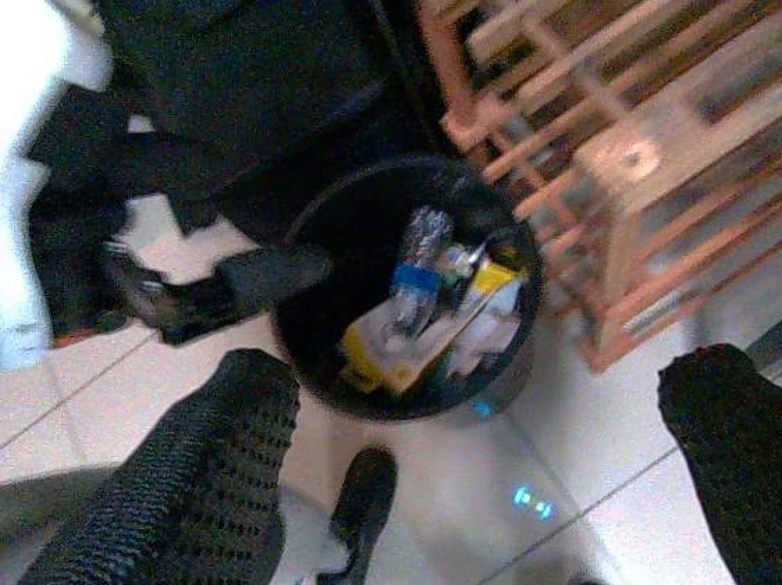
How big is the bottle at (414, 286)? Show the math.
True span ≈ 13.5 cm
Edges: (403, 338), (433, 208)
Span in pixels = √((433 − 403)² + (338 − 208)²) = 133 px
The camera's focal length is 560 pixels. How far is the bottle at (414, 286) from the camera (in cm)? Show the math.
Distance from the camera = focal length × true span / span in pixels = 560 × 13.5 / 133 = 56.8 cm
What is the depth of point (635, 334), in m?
0.621
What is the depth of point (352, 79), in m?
0.535
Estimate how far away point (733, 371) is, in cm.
8.8
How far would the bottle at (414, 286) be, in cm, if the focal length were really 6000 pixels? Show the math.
Distance from the camera = focal length × true span / span in pixels = 6000 × 13.5 / 133 = 609.0 cm
